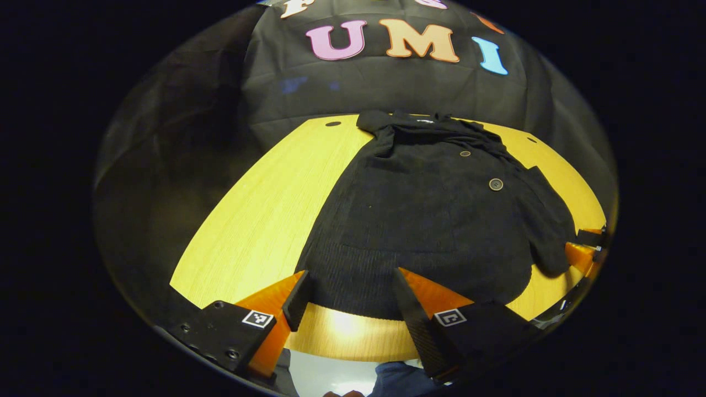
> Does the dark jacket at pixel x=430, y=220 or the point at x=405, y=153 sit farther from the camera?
The point at x=405, y=153
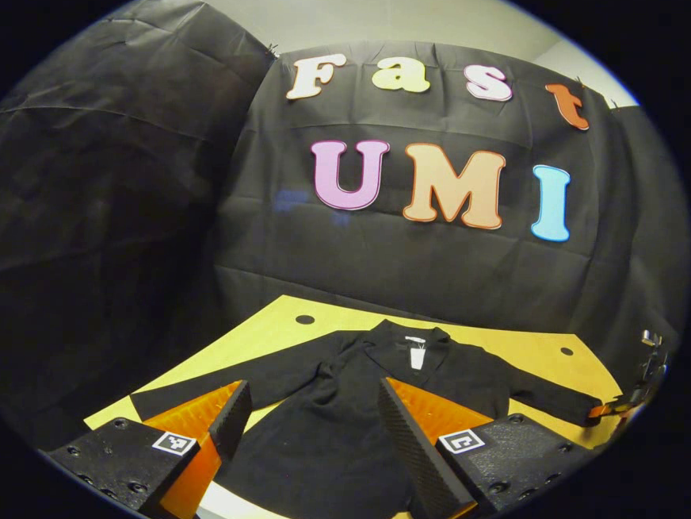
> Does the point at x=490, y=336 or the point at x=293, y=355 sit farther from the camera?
The point at x=490, y=336
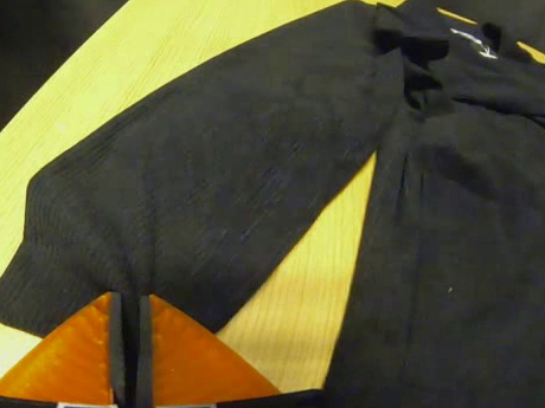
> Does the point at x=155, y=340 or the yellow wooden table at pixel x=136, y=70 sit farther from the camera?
The yellow wooden table at pixel x=136, y=70
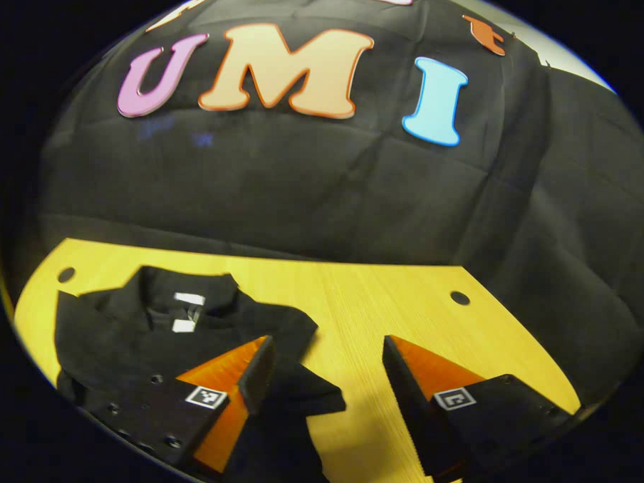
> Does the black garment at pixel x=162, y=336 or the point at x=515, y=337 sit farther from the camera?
The point at x=515, y=337
